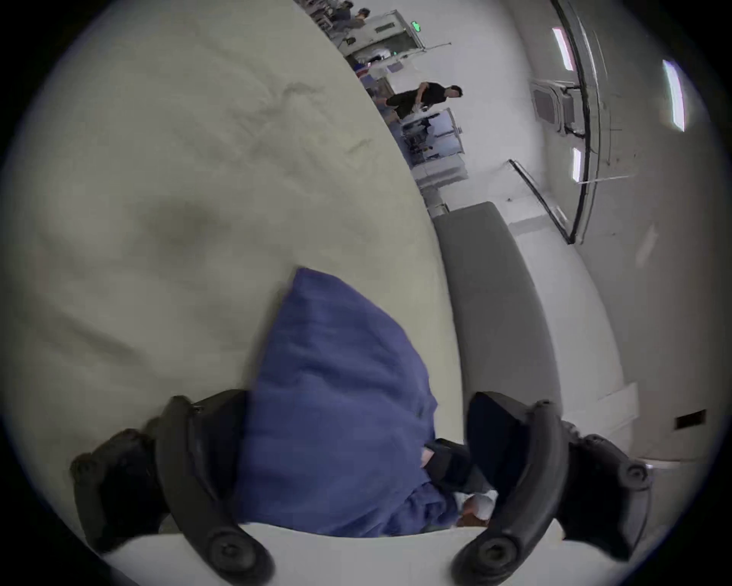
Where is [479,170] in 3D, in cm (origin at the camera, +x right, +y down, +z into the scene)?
(411.8, -449.9, 635.5)

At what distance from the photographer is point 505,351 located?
33.90 inches

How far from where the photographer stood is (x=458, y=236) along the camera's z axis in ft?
4.321

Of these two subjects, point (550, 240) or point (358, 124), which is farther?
point (550, 240)

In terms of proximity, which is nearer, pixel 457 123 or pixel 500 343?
pixel 500 343

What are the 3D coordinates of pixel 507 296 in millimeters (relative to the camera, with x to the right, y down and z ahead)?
(735, 12, 976)

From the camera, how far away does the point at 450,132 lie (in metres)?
5.635

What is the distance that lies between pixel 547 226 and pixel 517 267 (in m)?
8.631

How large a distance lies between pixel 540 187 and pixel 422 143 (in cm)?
520.9

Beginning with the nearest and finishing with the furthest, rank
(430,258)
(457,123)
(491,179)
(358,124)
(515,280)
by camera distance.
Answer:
(358,124) < (430,258) < (515,280) < (457,123) < (491,179)

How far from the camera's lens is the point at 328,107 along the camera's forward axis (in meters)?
0.265

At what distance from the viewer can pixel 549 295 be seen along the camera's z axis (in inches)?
216.16

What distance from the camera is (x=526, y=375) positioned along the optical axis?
29.76 inches

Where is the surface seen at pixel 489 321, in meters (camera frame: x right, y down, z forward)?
(0.618, 0.138, 0.970)

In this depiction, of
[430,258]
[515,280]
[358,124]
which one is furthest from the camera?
[515,280]

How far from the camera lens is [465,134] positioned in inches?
210.70

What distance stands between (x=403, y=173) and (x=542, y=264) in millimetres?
7929

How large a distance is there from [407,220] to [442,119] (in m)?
7.636

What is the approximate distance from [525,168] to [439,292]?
8959 mm

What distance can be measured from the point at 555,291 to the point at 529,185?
3535 mm

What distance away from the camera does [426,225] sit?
98.9cm

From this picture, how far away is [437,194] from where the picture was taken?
22.832ft

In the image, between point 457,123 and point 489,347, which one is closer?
point 489,347
